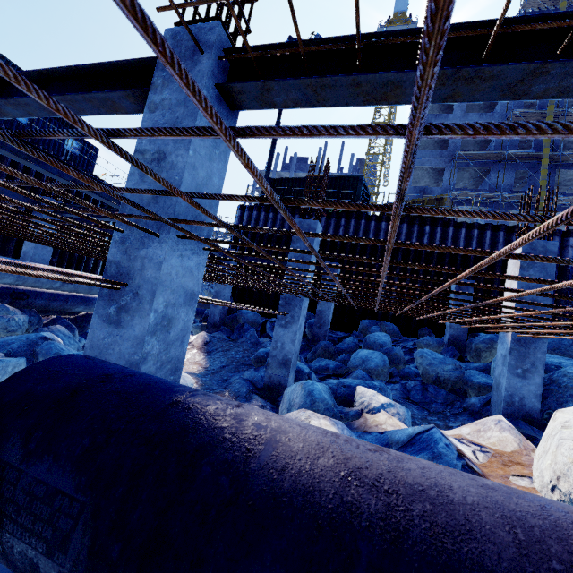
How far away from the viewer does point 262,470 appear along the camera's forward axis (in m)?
0.76

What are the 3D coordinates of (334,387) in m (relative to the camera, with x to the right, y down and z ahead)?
(0.98, 2.07, 5.89)

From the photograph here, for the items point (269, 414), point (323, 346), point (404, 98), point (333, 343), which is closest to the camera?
point (269, 414)

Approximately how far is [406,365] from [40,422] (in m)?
10.9

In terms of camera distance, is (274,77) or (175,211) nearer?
(175,211)

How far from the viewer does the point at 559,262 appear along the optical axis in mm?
1306

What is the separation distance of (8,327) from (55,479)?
30.6 ft

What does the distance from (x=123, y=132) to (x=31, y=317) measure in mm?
10128

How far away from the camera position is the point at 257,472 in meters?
0.75

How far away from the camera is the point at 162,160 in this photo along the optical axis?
2539 millimetres

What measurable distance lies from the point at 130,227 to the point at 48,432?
6.65ft

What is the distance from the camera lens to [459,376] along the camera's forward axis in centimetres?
773

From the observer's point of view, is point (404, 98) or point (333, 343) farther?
point (333, 343)

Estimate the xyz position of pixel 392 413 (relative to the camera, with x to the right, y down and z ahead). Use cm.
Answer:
(181, 216, 488)

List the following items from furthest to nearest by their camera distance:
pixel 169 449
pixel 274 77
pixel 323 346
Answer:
pixel 323 346 → pixel 274 77 → pixel 169 449

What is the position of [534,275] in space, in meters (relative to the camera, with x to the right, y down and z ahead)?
(5.05, -0.23, 5.85)

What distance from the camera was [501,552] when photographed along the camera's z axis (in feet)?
1.99

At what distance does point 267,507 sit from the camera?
69 cm

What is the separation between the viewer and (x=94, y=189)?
1.56m

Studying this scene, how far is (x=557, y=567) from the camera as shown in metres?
0.59

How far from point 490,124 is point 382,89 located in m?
2.18

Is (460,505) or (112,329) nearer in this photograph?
(460,505)

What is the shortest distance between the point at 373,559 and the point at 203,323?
14183 millimetres
